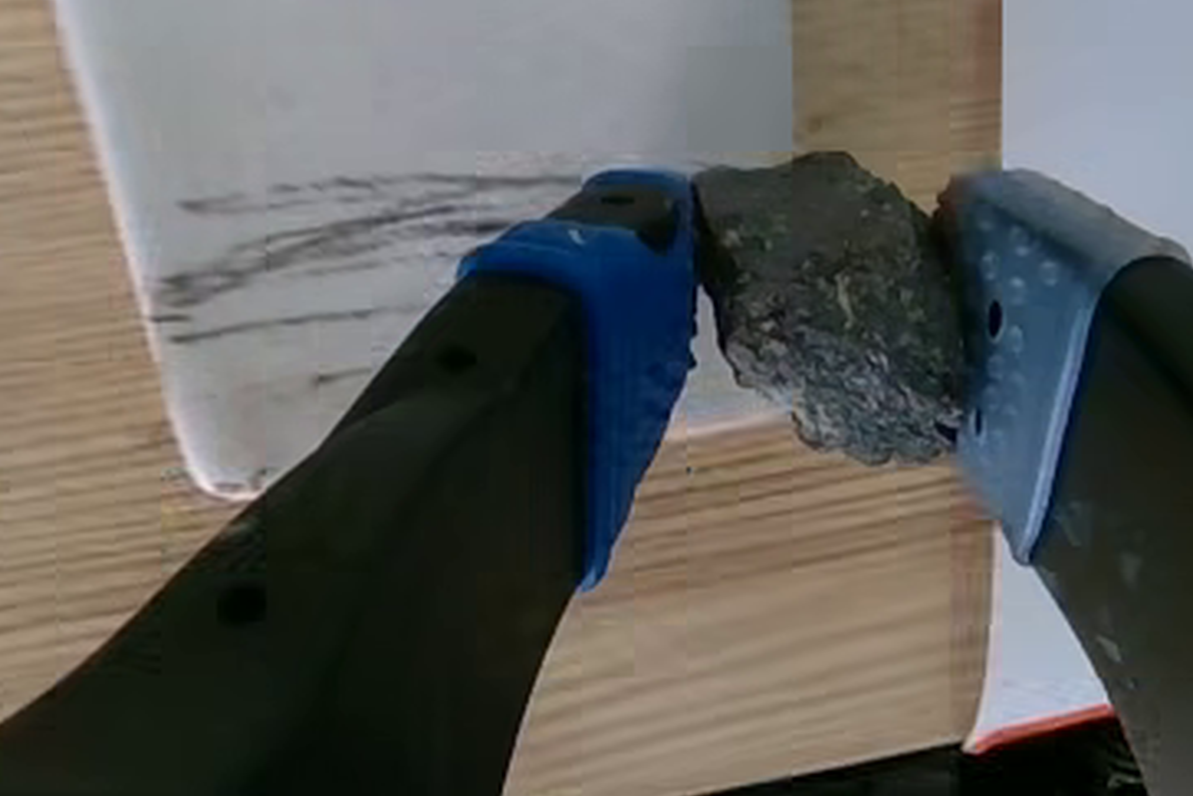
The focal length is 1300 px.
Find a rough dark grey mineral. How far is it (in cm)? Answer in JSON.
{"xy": [823, 268], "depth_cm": 12.2}
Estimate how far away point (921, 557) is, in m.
0.162
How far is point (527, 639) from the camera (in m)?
0.108
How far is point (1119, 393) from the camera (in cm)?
10.5
